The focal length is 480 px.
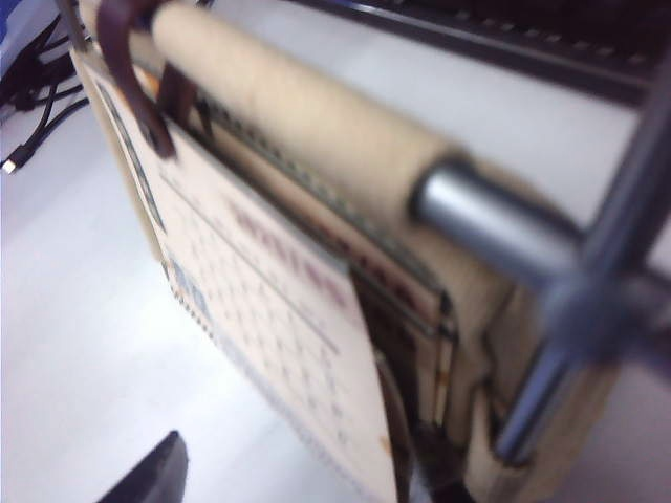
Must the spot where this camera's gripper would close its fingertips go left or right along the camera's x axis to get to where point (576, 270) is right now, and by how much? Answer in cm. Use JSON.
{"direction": "right", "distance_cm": 3.8}

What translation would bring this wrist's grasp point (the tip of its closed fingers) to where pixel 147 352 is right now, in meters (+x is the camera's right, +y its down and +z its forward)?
(-0.090, 0.015, 0.149)

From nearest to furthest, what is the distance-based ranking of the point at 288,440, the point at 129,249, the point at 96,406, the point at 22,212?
the point at 288,440 < the point at 96,406 < the point at 129,249 < the point at 22,212

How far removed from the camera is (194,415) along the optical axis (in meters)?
0.219

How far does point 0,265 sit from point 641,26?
1.269 ft

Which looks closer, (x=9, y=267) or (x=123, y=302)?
(x=123, y=302)

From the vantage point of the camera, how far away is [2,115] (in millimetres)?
425

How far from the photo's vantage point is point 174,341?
243 mm

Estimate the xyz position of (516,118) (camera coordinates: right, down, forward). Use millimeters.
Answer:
(83, -63, 228)

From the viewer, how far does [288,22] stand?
333mm

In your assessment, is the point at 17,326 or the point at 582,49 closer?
the point at 582,49

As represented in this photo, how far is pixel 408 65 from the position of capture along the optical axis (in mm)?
273

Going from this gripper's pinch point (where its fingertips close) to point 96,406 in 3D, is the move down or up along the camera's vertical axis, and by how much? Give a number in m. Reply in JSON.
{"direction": "down", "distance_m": 0.041}

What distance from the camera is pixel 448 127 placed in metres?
0.241

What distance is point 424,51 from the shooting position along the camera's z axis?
0.893 feet

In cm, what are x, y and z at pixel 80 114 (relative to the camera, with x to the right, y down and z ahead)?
(-20.6, -10.7, 37.9)

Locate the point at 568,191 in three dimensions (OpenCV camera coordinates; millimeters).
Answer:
(96, -25, 202)

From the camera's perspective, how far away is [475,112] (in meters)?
0.239

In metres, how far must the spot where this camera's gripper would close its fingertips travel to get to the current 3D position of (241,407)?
0.126

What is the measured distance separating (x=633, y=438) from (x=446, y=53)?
20.5cm

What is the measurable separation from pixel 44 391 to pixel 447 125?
0.255 m

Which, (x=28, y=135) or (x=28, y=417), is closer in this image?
(x=28, y=417)

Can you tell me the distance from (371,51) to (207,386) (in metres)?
0.212

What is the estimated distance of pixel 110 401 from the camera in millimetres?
239

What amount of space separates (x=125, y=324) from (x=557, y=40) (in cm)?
25.5

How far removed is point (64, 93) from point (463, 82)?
330mm

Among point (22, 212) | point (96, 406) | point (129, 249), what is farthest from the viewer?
point (22, 212)
